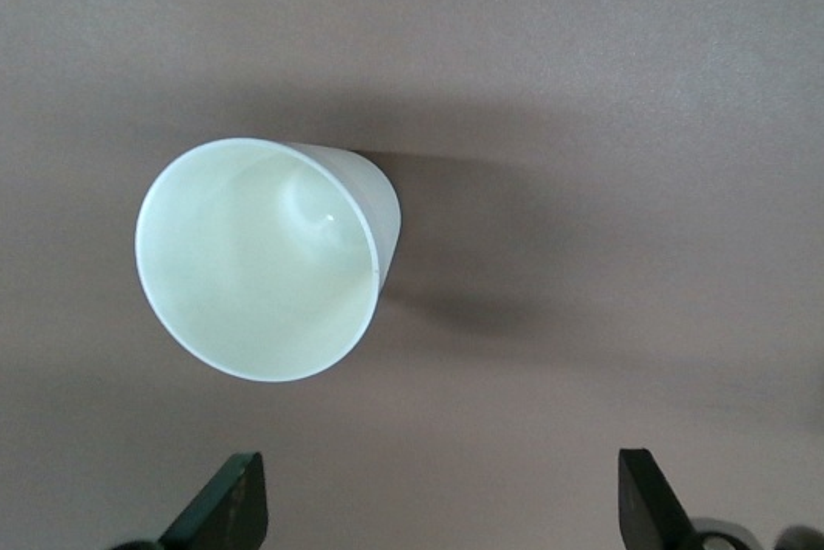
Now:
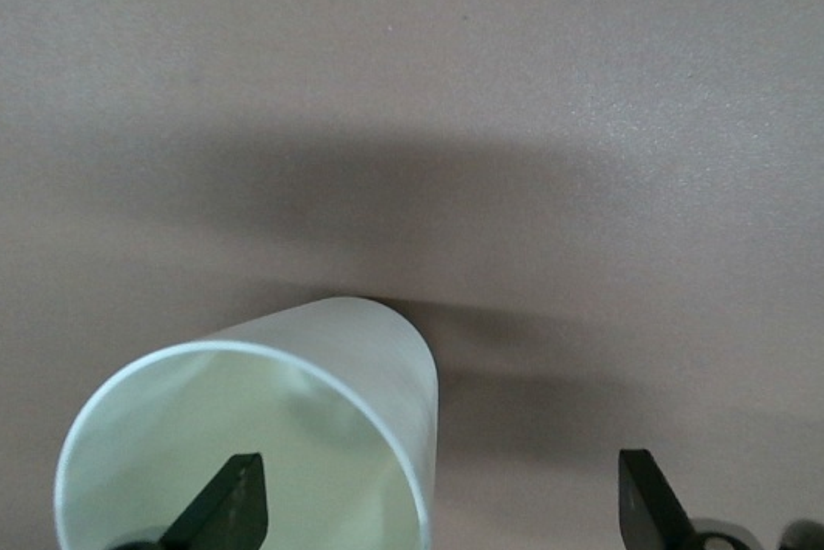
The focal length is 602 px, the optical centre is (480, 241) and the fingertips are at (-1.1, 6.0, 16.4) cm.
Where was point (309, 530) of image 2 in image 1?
[306, 309]
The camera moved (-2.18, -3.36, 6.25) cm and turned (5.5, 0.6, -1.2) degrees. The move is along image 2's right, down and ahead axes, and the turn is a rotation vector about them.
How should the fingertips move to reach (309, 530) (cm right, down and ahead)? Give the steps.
Same point in image 1: (306, 309)
Lens distortion: small
Corrected for the turn = (306, 309) rotated by (-5.5, -0.6, 1.2) degrees = (294, 365)
Disparity in y = 365 − 530 = -165 px
Pixels from centre = 365 − 241 = 124 px
Depth = (focal length × move down − pixels from centre × move ahead) ÷ disparity = (602 × (-3.36) − 124 × 6.25) ÷ (-165) = (-2022.72 − 775) ÷ (-165) = -2797.72 ÷ (-165) = 17.0 cm
Right of the camera ≈ -4.9 cm
Down from the camera ≈ 8.3 cm
Offset = (right, down, depth) − fingertips = (-4.9, 8.3, 17.0) − (-1.1, 6.0, 16.4) = (-3.8, 2.3, 0.6) cm
Is that point where the fingertips would close? no
